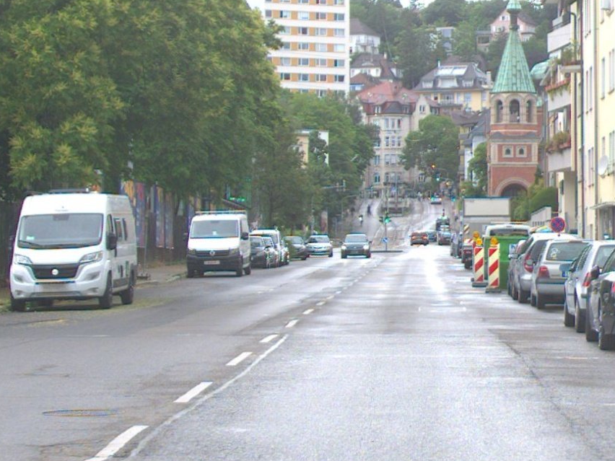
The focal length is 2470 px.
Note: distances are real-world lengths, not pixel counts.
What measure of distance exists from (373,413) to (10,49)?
37019 millimetres

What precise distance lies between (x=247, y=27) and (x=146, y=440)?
44794 mm

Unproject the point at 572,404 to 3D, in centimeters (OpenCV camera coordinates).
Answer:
(232, 151, 2161)

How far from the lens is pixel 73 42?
5564 cm

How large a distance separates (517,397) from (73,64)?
115ft

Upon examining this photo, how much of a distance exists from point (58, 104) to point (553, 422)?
3841 cm

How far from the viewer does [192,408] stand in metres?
20.8

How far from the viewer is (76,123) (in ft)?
217

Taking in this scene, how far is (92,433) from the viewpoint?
1813 centimetres

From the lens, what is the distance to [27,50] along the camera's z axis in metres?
56.4

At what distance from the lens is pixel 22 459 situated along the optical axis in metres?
16.2

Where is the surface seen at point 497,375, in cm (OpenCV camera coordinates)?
(194, 147, 2517)

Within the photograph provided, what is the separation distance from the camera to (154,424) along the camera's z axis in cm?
1884

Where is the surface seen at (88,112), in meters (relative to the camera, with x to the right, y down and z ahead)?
(-4.99, -2.68, 56.83)

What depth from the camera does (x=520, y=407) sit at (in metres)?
20.9

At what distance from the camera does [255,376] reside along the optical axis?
2503 centimetres
